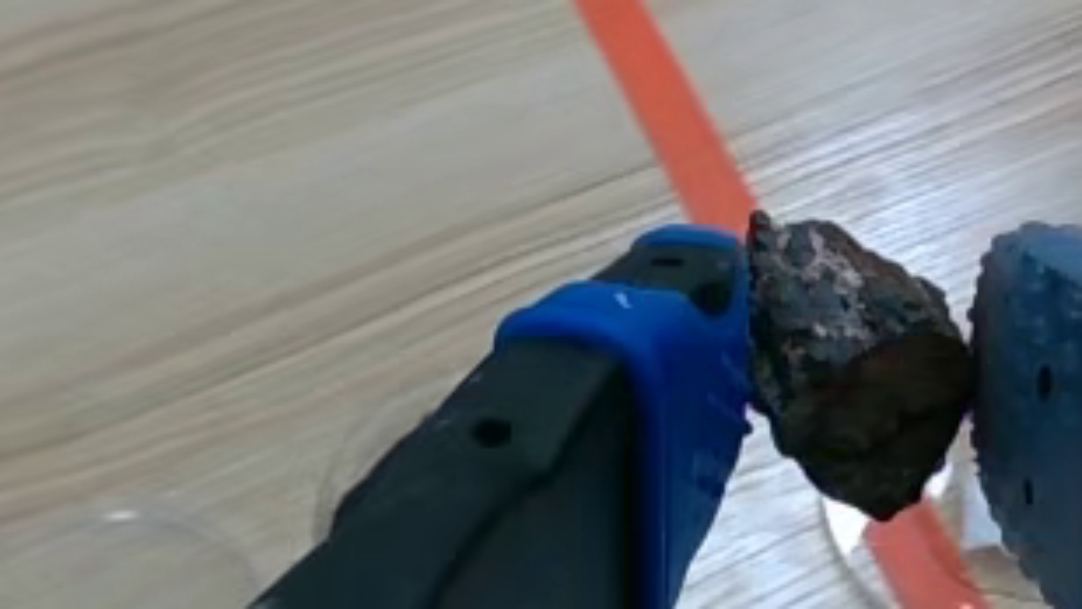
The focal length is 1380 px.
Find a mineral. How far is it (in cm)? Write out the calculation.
Pixel: (859, 358)
Opposite edges: (856, 238), (869, 515)
Size in pixels = sqrt((869 - 856)^2 + (515 - 238)^2) = 277 px
Real size: about 2.9 cm
Distance from the camera = focal length * real size / size in pixels = 1380 * 2.9 / 277 = 14.4 cm
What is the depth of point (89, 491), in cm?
34.7
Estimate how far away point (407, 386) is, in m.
0.365
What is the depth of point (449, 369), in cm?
36.8
